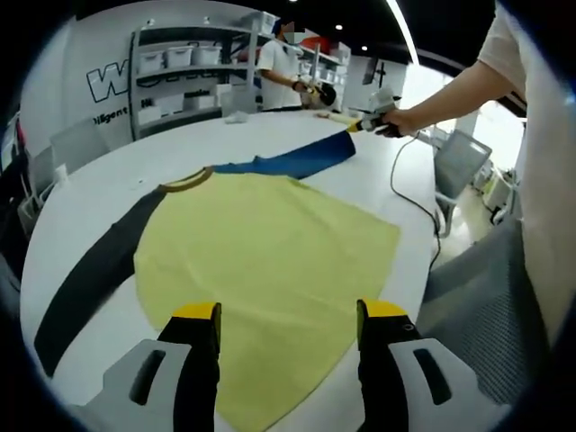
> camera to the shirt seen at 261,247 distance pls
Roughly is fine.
249mm
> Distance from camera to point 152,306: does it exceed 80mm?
yes
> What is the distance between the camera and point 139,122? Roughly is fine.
1298mm
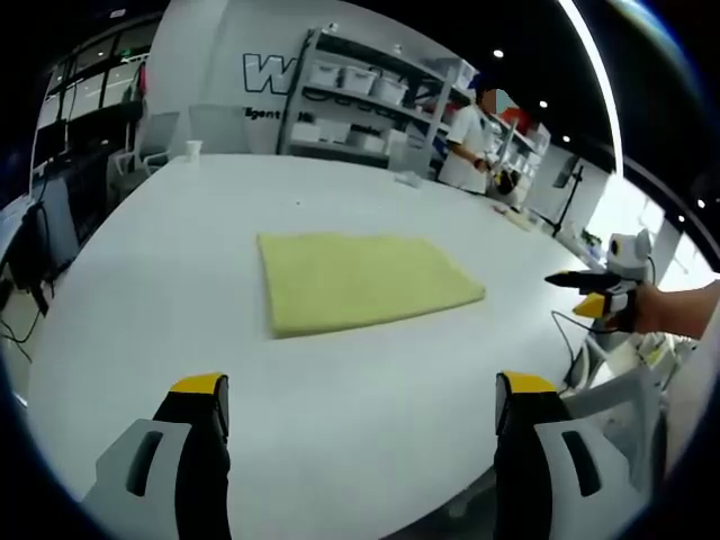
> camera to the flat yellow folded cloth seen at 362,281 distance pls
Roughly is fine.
348mm
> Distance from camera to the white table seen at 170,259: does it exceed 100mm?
yes
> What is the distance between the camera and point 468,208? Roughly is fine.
1038mm
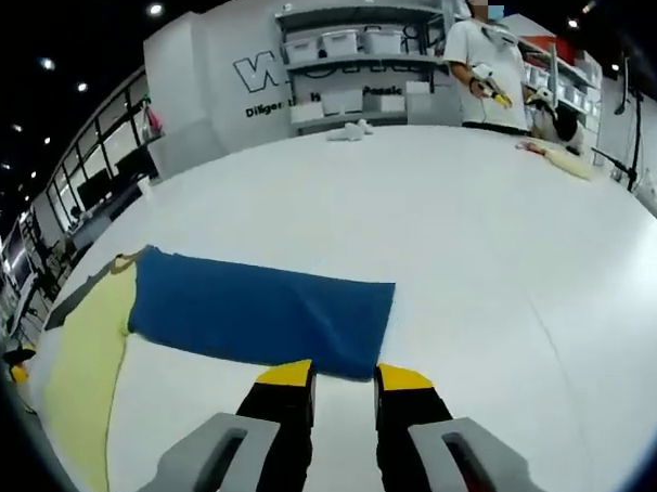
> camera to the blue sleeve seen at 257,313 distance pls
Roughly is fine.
195mm
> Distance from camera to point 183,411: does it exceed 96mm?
yes
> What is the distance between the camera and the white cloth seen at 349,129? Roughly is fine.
659mm
